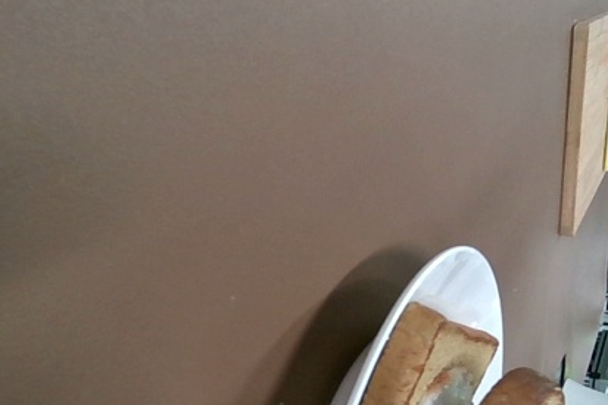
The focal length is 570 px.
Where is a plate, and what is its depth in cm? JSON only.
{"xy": [454, 283], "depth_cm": 26.6}
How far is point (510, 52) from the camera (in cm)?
39.5
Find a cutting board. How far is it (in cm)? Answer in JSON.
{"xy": [592, 74], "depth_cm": 64.7}
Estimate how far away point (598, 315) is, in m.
1.32
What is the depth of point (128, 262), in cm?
13.5
